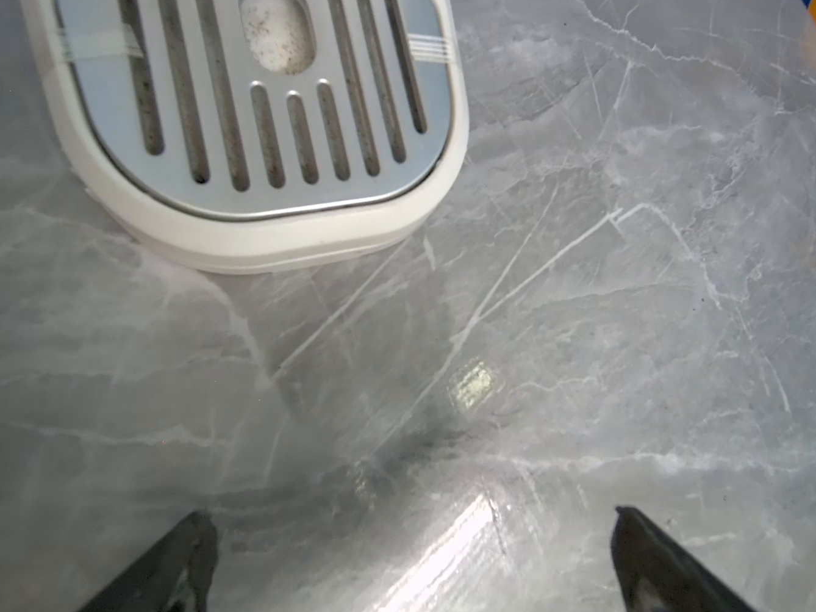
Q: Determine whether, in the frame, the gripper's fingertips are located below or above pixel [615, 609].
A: above
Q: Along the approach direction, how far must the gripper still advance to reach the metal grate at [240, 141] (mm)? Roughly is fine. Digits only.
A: 53
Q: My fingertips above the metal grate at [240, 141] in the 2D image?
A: no
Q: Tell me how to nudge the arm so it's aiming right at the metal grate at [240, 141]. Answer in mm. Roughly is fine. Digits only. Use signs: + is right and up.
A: -47, 74
